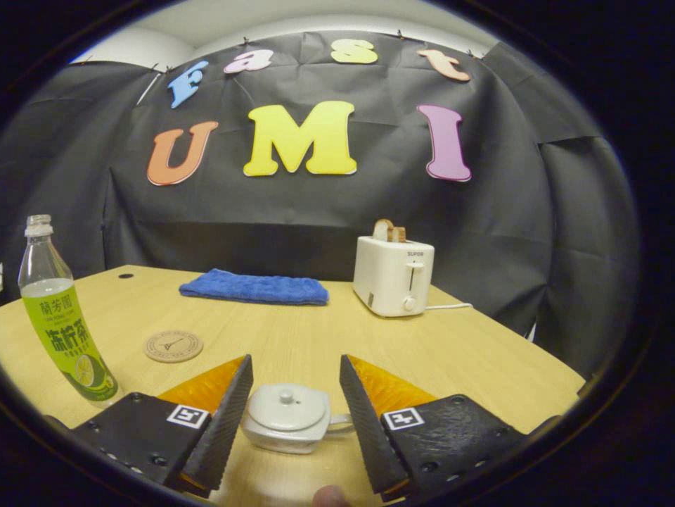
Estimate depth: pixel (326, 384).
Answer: 0.222 metres.
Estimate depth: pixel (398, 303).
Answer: 0.429 metres.
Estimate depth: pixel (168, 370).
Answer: 0.180 metres.
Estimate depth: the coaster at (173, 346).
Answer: 0.231 metres.
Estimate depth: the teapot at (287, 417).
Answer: 0.099 metres.
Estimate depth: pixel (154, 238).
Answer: 0.627 metres.
